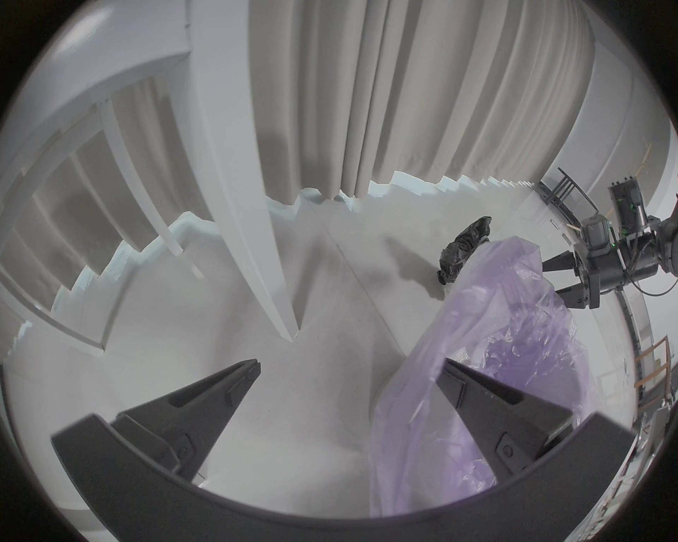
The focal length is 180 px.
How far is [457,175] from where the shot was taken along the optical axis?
697 mm

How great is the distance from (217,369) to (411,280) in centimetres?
45.4

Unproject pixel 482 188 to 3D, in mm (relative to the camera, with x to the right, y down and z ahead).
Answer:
(851, -491, 851)

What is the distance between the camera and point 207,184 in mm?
72

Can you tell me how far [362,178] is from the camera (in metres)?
0.49

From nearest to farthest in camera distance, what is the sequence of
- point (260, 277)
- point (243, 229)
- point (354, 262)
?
point (243, 229)
point (260, 277)
point (354, 262)

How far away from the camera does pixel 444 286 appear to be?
42.7 centimetres

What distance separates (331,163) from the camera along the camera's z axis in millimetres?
432

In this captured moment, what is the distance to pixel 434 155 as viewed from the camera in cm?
57.0

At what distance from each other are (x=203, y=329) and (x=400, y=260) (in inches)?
18.66

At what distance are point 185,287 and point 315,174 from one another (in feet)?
1.46

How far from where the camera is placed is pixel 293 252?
1.414 feet

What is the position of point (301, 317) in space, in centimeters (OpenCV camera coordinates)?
(-7.1, 8.8, 34.7)

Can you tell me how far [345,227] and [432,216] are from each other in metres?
0.34

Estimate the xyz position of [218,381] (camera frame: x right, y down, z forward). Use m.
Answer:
(-0.051, 0.047, 0.062)

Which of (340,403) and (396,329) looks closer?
(340,403)

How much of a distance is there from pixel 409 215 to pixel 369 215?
0.14m

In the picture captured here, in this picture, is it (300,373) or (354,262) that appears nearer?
(300,373)

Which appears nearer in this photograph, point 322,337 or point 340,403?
point 340,403

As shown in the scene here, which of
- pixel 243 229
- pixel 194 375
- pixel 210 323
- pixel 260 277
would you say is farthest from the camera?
pixel 210 323

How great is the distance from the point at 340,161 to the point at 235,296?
0.41m

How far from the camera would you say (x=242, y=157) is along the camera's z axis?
6.9 centimetres

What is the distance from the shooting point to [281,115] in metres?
0.29
